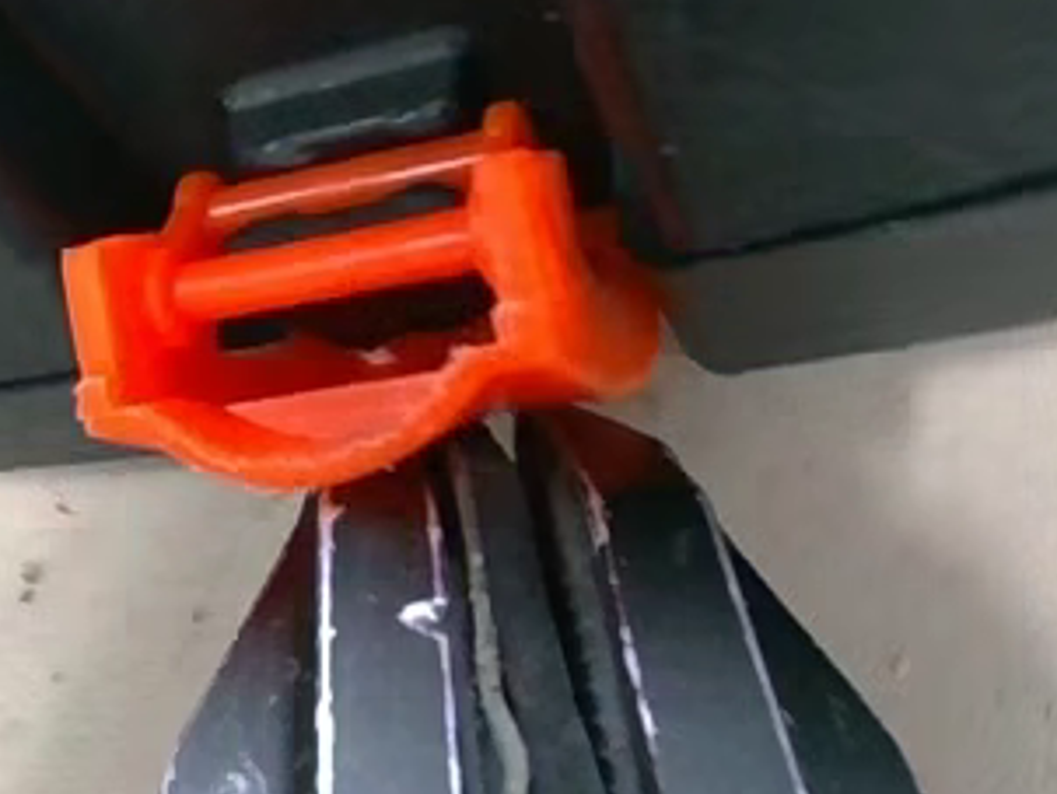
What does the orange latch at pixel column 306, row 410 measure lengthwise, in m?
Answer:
0.031 metres end to end.
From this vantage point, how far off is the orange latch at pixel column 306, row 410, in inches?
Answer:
Estimated at 3.0 inches.
